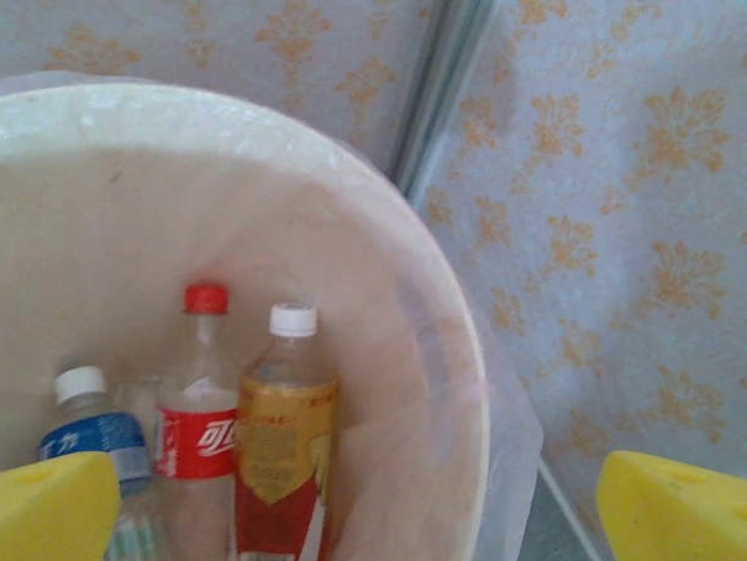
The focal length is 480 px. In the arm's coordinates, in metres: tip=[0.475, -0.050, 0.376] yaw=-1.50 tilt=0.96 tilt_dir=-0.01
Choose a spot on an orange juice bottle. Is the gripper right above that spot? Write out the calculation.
Orange juice bottle: pixel (284, 444)
Going straight down, the gripper lands at: (313, 531)
Offset right in the picture ~ -0.021 m
Offset up in the picture ~ 0.048 m
Picture right, in the arm's axes = (cos(yaw), sin(yaw)) = (cos(-1.50), sin(-1.50)) = (0.071, -0.997)
Picture up, in the arm's axes = (-sin(yaw), cos(yaw)) = (0.997, 0.071)
Move = offset right * picture right + offset up * picture up = -0.021 * (0.071, -0.997) + 0.048 * (0.997, 0.071) = (0.046, 0.024) m
Target = tip + move = (0.475, -0.050) + (0.046, 0.024) = (0.521, -0.026) m
Distance to move = sqrt(0.046**2 + 0.024**2) = 0.052 m
Lined up (within 0.02 m)? 0.052 >= 0.02, so no
